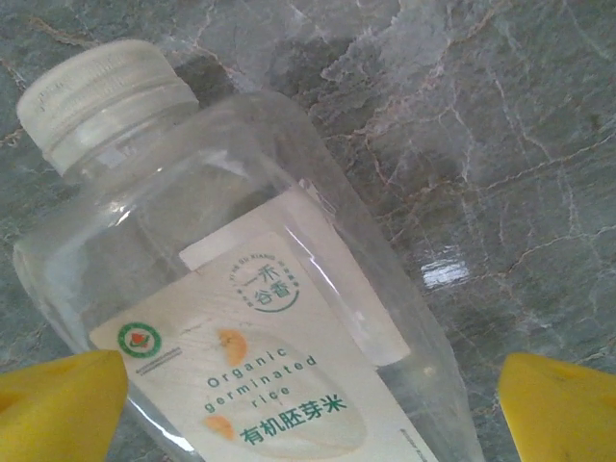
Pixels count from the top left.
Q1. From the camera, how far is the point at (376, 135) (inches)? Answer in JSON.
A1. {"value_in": 5}

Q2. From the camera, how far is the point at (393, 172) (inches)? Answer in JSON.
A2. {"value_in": 5}

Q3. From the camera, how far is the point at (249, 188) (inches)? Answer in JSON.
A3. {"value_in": 3}

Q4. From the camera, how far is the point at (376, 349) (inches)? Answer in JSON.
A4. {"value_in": 4}

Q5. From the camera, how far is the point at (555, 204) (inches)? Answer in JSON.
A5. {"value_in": 5}

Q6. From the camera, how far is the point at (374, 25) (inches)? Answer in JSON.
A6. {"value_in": 4}

